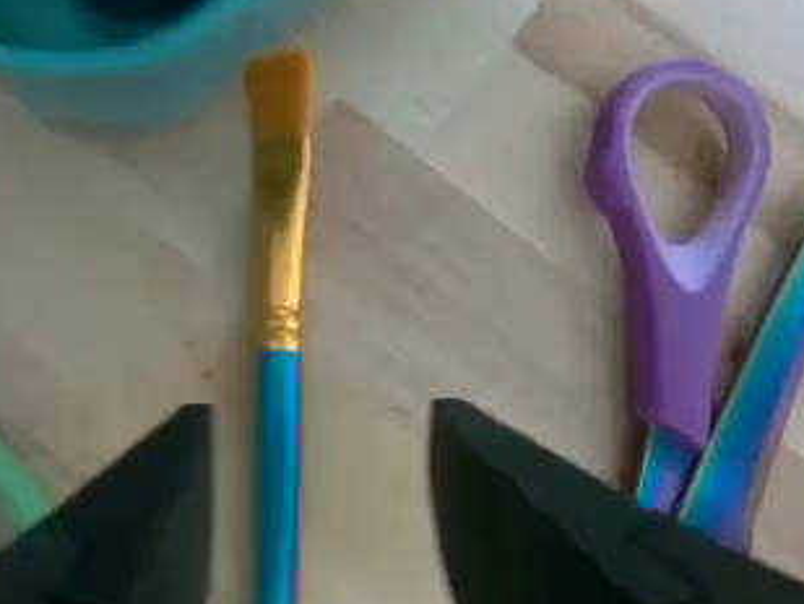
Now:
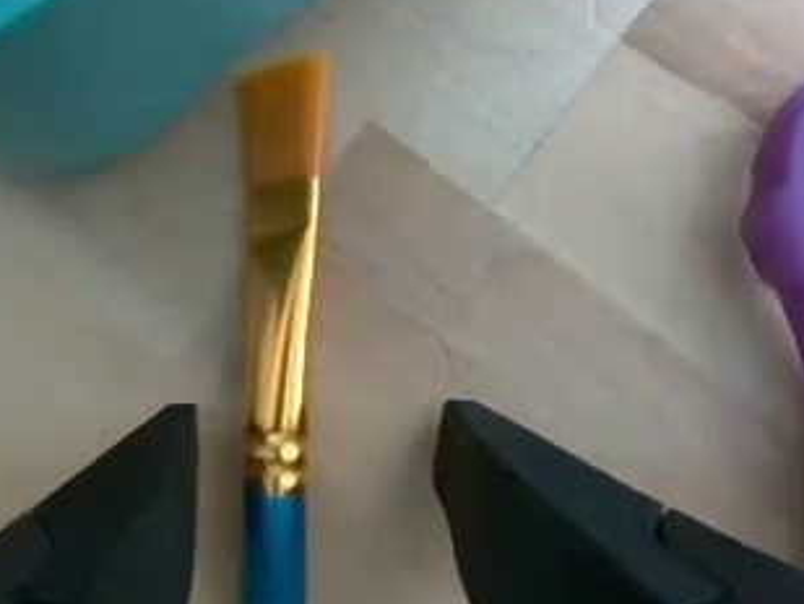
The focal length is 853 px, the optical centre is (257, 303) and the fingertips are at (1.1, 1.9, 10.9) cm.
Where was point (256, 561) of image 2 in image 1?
[267, 409]
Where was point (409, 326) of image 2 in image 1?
[367, 238]
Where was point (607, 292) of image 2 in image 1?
[498, 216]
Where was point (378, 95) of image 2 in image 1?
[345, 78]
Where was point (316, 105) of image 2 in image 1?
[305, 89]
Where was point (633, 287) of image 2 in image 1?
[514, 212]
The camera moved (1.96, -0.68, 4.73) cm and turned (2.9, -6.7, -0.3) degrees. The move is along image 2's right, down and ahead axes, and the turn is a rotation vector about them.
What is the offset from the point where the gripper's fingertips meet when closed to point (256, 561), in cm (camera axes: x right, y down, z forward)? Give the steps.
Match in image 1: (267, 409)
Lens distortion: small
With the camera's turn undone = (267, 409) rotated by (-2.9, 6.7, 0.3) degrees = (367, 455)
Parallax in x = 367 - 256 = 111 px
Pixels from centre = 367 - 257 = 110 px
Depth = (focal length · move right - pixels from centre · move ahead) / parallax = (853 · 1.96 - 110 · 4.73) / 111 = (1671.88 - 520.3) / 111 = 1151.58 / 111 = 10.4 cm
Right of the camera = (x - centre x) · depth / focal length = (256 - 257) · 10.4 / 853 = 0.0 cm
Down from the camera = (y - centre y) · depth / focal length = (561 - 303) · 10.4 / 853 = 3.1 cm
Offset = (right, down, depth) - fingertips = (0.0, 3.1, 10.4) - (1.1, 1.9, 10.9) = (-1.1, 1.2, -0.5) cm
Between the fingers? maybe
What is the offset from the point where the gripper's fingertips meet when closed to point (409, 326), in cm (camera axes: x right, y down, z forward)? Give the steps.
Match in image 1: (367, 238)
Lens distortion: small
With the camera's turn undone = (367, 238) rotated by (-2.9, 6.7, 0.3) degrees = (470, 281)
Parallax in x = 470 - 409 = 61 px
Pixels from centre = 470 - 257 = 213 px
Depth = (focal length · move right - pixels from centre · move ahead) / parallax = (853 · 1.96 - 213 · 4.73) / 61 = (1671.88 - 1007.49) / 61 = 664.39 / 61 = 10.9 cm
Right of the camera = (x - centre x) · depth / focal length = (409 - 257) · 10.9 / 853 = 1.9 cm
Down from the camera = (y - centre y) · depth / focal length = (326 - 303) · 10.9 / 853 = 0.3 cm
Offset = (right, down, depth) - fingertips = (1.9, 0.3, 10.9) - (1.1, 1.9, 10.9) = (0.8, -1.6, 0.0) cm
Between the fingers? maybe
